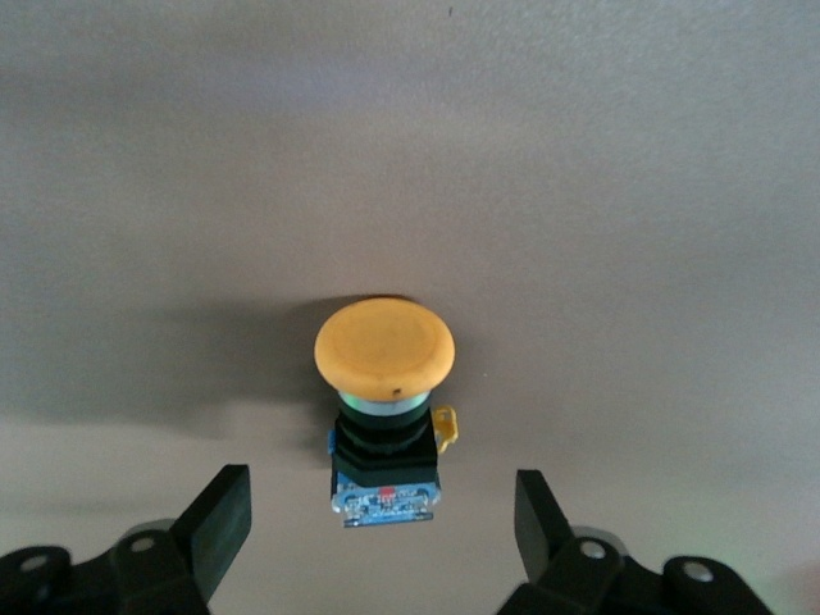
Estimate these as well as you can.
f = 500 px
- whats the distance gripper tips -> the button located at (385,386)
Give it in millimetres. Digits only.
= 57
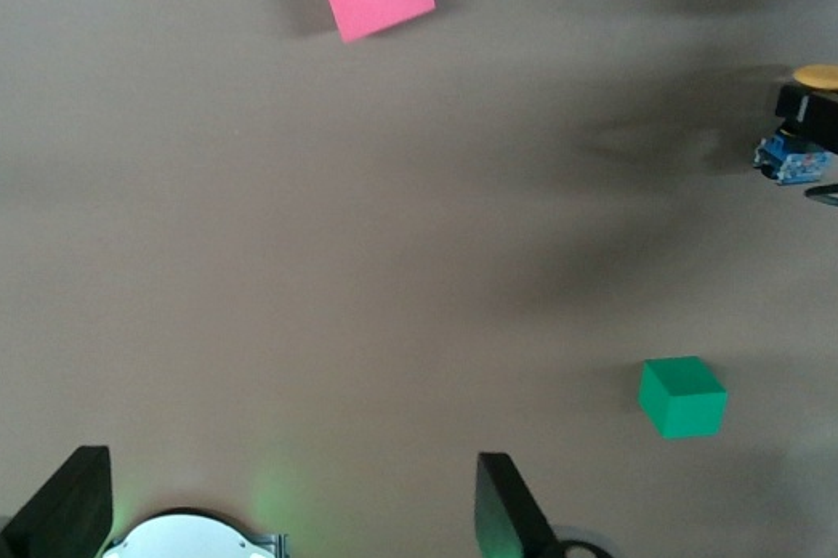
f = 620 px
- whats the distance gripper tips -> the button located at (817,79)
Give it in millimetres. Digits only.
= 436
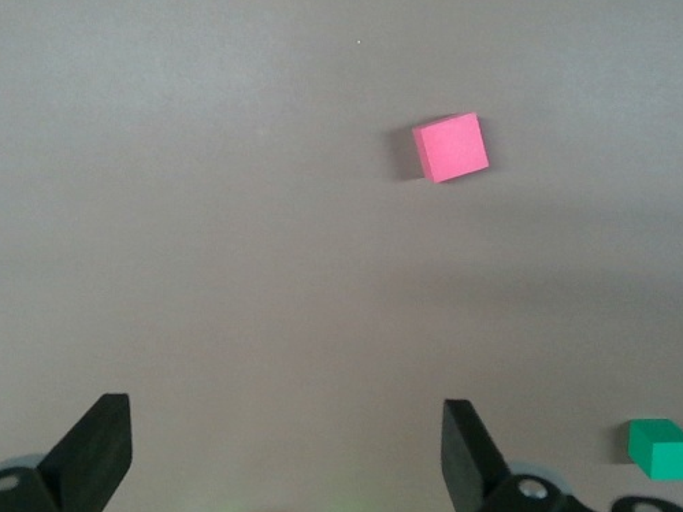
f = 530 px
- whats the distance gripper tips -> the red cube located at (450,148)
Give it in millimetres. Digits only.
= 437
